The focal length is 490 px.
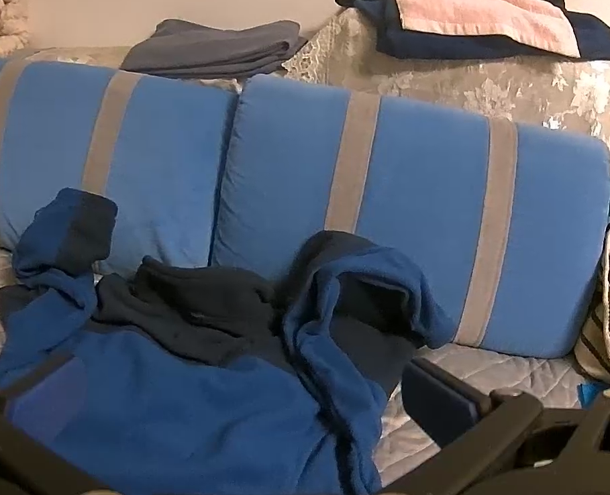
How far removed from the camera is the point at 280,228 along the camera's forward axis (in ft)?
2.274

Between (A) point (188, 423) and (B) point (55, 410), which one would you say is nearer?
(B) point (55, 410)

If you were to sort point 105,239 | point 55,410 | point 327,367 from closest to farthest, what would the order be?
point 55,410 → point 327,367 → point 105,239

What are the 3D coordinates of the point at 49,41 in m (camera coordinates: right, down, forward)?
(-0.586, -0.487, 0.987)

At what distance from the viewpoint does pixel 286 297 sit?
65.0 centimetres

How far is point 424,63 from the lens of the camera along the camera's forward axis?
725 mm

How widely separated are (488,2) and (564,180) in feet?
0.959

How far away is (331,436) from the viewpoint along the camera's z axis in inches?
19.86

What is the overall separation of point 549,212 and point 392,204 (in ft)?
0.742

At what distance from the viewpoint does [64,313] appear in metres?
0.576

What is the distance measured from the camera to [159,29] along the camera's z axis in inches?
35.84

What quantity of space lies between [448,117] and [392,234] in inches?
7.26

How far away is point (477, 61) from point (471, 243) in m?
0.289

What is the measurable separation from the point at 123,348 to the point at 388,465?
1.075 feet

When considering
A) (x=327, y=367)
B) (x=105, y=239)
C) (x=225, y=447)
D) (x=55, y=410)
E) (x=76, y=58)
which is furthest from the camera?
(x=76, y=58)

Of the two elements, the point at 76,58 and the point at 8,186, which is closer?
the point at 8,186

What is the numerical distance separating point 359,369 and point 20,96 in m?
0.650

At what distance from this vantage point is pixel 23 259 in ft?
2.020

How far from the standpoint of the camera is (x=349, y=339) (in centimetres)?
62.0

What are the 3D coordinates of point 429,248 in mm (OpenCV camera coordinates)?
(168, 2, 663)

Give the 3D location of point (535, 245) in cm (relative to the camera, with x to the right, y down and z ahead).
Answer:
(32.2, -0.2, 64.3)

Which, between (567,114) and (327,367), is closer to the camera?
(327,367)

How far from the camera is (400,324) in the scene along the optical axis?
62.7 cm
